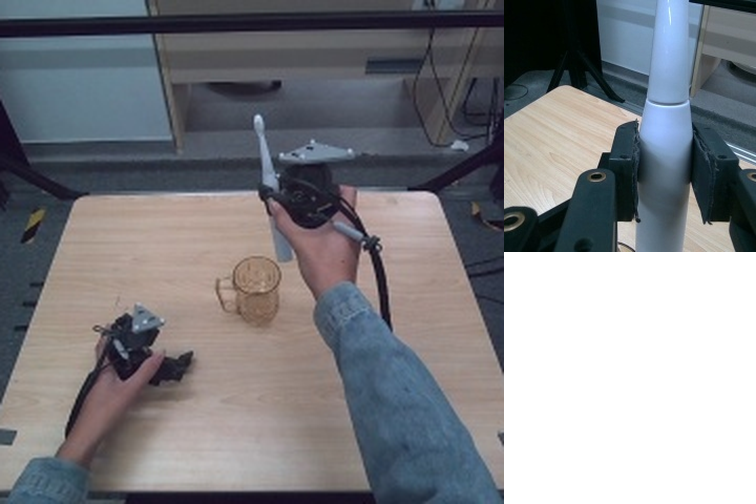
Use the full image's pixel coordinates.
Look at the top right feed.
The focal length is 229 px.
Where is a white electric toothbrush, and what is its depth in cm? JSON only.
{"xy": [667, 126], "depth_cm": 8.6}
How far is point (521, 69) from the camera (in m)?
1.452
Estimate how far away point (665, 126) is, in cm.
8.6
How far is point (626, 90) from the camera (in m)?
1.623
